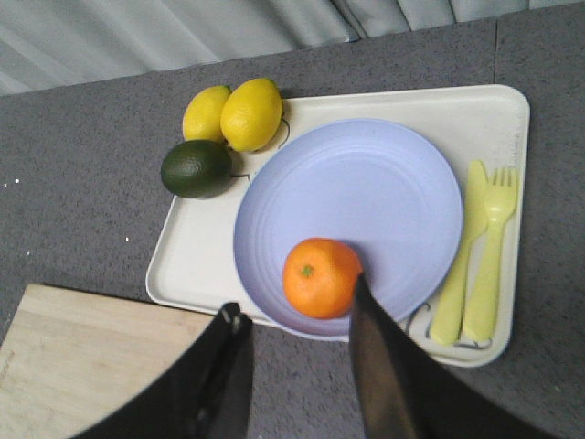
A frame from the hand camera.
1. Hey, if I nudge the gripper 800 mm forward, are the fingertips going to end up past the tray at column 473, row 123?
Yep
2. Compared with the tray at column 473, row 123, is the plate at column 364, row 183 on the right or the left in the picture?
left
3. Advancing 500 mm: do the gripper fingertips pass the plate at column 364, row 183?
Yep
